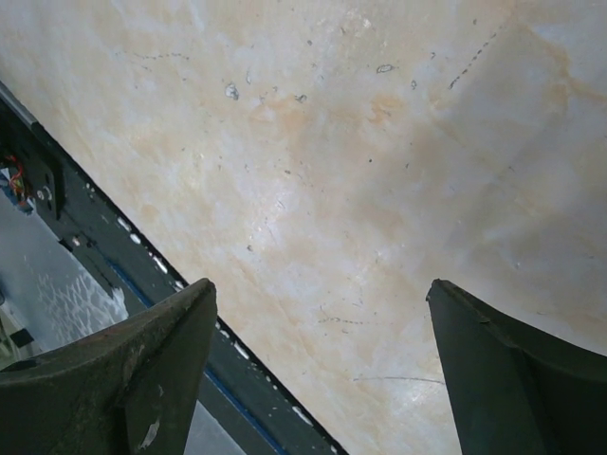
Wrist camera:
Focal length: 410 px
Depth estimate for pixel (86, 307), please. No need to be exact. 479 millimeters
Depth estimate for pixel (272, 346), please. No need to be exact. 279 millimeters
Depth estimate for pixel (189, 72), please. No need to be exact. 219 millimeters
